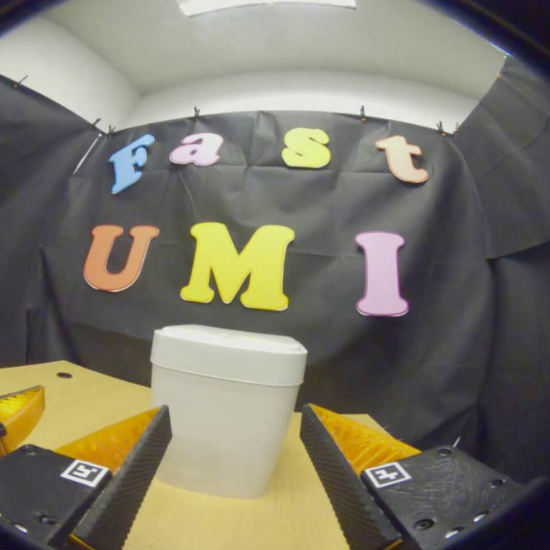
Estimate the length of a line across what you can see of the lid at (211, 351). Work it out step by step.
Actual span ≈ 18.2 cm
Edge pixels: (152, 344), (304, 364)
Span in the image = sqrt((304 - 152)^2 + (364 - 344)^2) = 153 px
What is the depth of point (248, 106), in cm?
99.2
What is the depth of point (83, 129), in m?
0.909
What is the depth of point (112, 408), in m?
0.564
